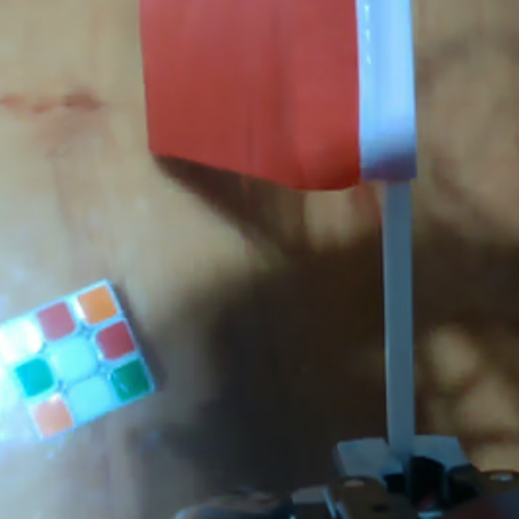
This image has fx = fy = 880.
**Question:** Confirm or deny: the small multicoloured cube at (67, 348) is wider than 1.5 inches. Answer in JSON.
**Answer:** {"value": true}

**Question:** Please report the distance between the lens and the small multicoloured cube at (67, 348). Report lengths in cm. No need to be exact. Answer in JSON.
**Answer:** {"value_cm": 38}

